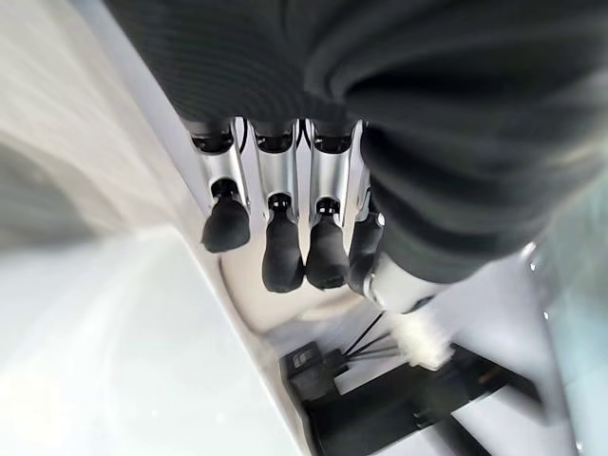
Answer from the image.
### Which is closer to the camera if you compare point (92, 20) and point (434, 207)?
Point (434, 207).

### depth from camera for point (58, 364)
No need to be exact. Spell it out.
Ten centimetres.

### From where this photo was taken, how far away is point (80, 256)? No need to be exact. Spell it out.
Twelve centimetres.

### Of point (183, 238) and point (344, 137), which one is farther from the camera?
Point (183, 238).

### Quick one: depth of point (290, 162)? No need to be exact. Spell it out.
Thirteen centimetres.

